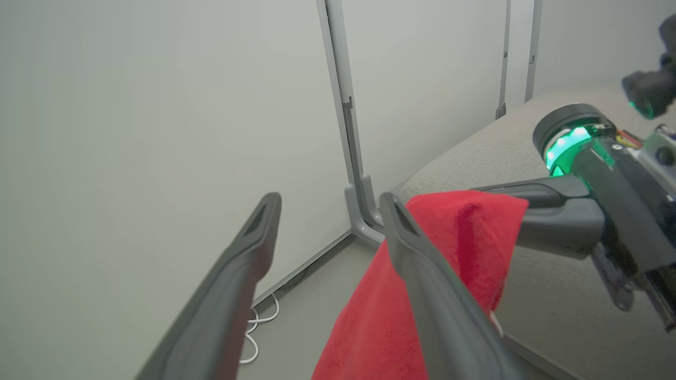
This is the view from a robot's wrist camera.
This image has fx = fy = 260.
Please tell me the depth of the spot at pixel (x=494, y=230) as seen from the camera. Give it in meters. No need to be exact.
0.11

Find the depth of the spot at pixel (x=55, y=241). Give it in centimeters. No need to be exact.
41

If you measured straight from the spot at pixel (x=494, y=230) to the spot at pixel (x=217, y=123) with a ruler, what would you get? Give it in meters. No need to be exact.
0.56

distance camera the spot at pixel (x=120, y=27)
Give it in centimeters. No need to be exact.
41

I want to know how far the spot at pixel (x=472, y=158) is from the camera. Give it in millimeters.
577

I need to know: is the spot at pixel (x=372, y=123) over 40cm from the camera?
Yes.

